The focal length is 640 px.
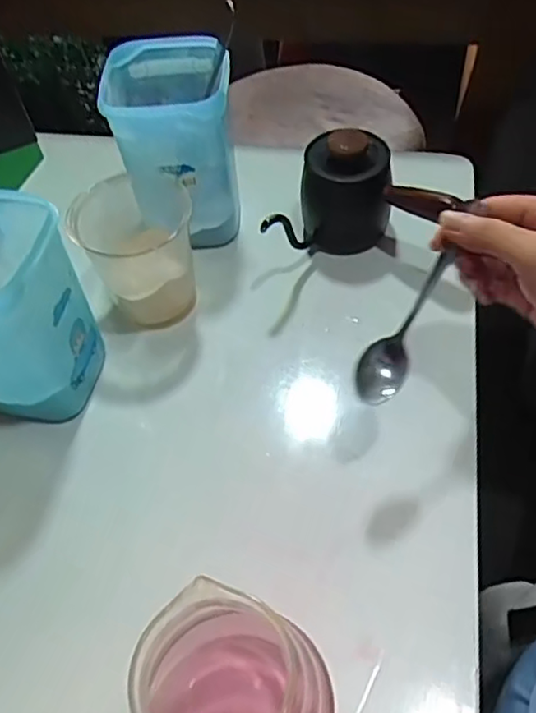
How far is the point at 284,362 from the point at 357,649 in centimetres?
21.5

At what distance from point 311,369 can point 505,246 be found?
194 mm

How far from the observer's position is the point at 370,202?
1.766 ft

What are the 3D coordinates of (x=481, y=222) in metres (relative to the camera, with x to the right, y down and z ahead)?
(0.124, -0.078, 0.371)

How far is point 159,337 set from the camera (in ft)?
1.757

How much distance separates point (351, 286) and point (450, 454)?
172mm

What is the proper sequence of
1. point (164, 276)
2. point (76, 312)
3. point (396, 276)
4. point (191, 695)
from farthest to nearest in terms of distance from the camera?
1. point (396, 276)
2. point (164, 276)
3. point (76, 312)
4. point (191, 695)

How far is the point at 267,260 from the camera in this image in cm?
57.5

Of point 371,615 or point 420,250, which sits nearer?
point 371,615

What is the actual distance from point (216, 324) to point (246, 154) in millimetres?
216

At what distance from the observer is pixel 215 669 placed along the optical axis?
38.4 cm

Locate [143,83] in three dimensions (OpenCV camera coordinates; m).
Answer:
(-0.105, -0.231, 0.541)

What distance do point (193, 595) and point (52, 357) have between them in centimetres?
20.4

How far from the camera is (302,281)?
55.8cm

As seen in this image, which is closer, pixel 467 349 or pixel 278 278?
pixel 467 349

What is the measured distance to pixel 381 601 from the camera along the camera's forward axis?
16.04 inches

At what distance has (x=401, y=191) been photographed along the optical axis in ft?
1.689

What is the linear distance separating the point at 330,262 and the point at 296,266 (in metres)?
0.030

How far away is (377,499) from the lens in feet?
1.462

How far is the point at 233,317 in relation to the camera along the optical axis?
540 mm

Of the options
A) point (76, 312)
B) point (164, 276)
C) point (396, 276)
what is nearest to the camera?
point (76, 312)

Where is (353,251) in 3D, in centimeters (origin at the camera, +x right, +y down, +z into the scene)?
(7.8, -9.5, 58.2)

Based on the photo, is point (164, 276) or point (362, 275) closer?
point (164, 276)
